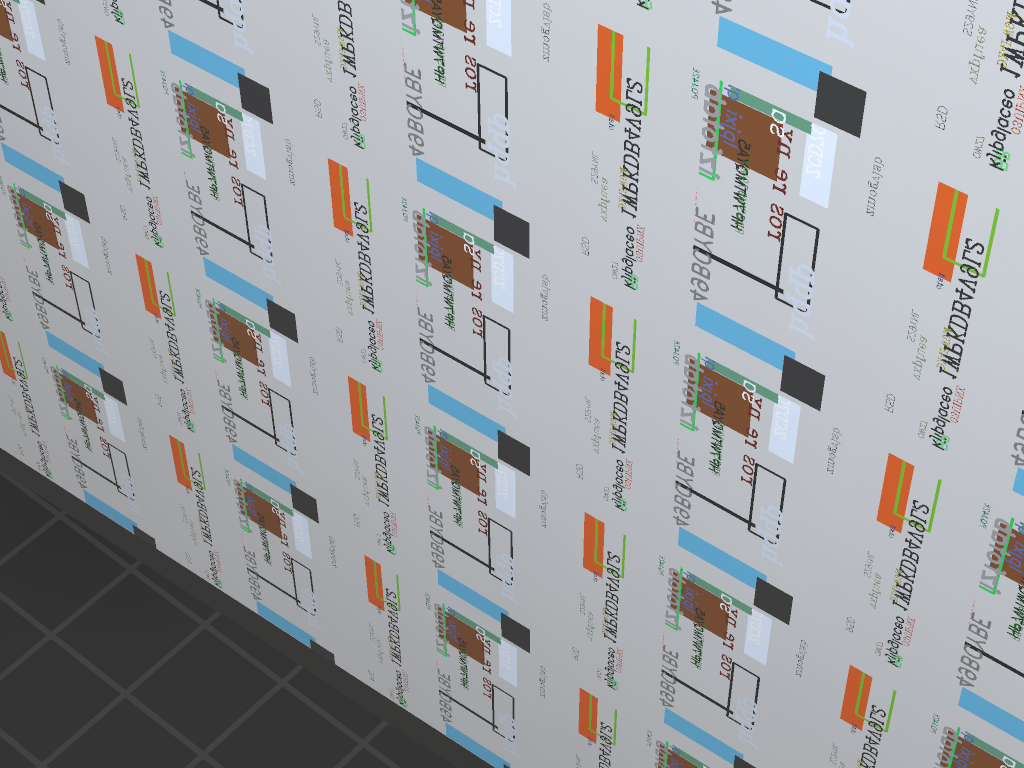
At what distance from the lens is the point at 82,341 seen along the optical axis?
0.461 metres

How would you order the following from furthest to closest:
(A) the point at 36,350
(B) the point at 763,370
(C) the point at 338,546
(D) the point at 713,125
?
(A) the point at 36,350, (C) the point at 338,546, (B) the point at 763,370, (D) the point at 713,125

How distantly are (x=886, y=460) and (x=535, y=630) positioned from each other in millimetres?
114

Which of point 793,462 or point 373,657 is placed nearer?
point 793,462

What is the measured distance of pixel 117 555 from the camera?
0.667 meters

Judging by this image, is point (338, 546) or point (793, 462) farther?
point (338, 546)

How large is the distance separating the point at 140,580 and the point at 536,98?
1.225ft

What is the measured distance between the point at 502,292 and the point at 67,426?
0.557 ft

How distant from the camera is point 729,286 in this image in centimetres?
31.9

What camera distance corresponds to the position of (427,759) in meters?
0.618

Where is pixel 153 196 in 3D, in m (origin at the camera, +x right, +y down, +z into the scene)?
(-0.066, -0.034, 0.406)

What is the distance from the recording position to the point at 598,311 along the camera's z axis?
34.2cm

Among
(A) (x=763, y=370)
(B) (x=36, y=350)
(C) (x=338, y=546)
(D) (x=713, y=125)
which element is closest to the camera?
(D) (x=713, y=125)

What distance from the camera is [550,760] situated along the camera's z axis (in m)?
0.446

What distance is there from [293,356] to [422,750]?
0.237 m

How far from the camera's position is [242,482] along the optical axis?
0.455 meters

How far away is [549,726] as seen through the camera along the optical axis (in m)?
0.437

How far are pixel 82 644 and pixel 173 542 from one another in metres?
0.163

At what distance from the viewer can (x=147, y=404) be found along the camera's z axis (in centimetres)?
46.0

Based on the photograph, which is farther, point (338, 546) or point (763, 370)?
point (338, 546)

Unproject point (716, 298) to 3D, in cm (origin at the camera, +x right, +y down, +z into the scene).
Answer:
(3.0, -1.2, 32.2)

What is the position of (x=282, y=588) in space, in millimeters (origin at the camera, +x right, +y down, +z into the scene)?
(-49, 44, 474)

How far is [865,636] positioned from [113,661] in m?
0.339
